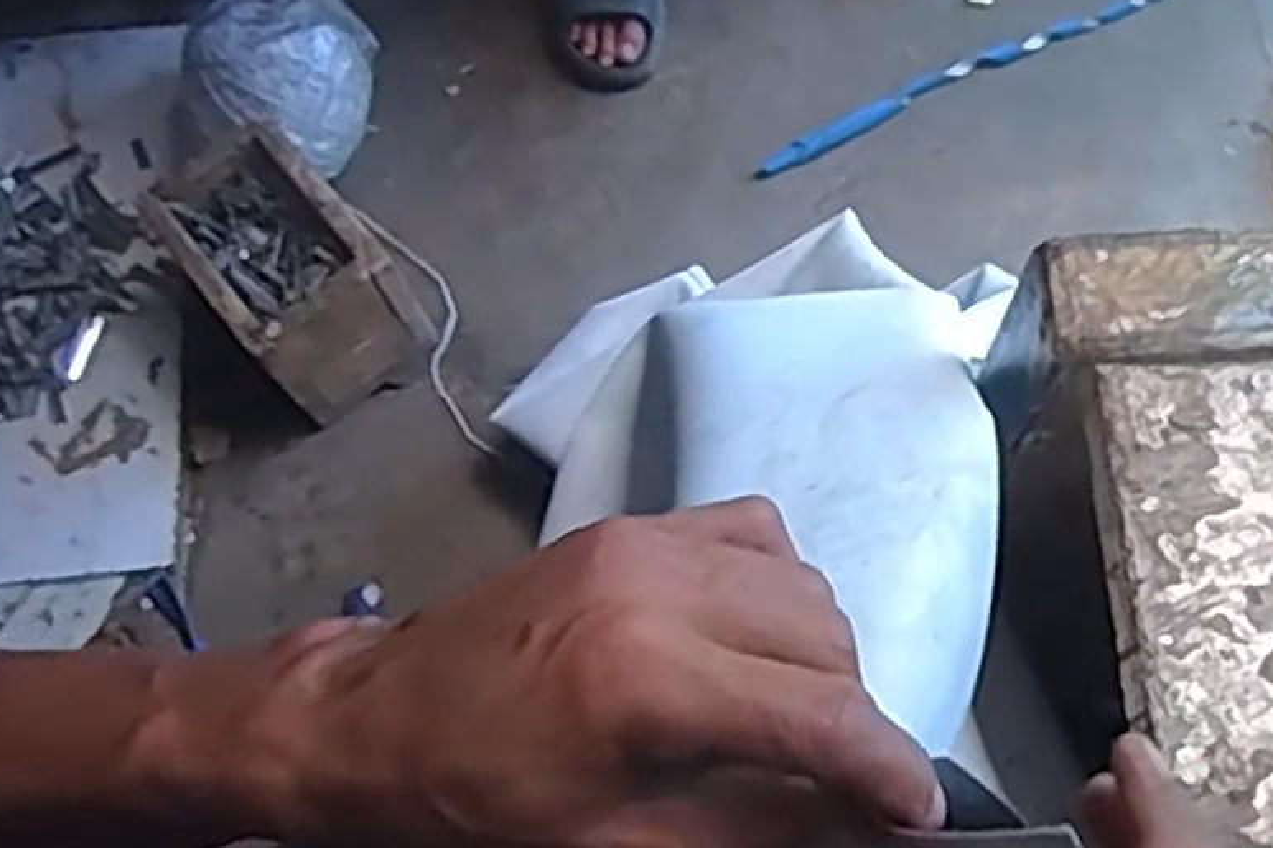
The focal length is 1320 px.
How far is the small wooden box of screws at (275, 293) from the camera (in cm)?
118.7
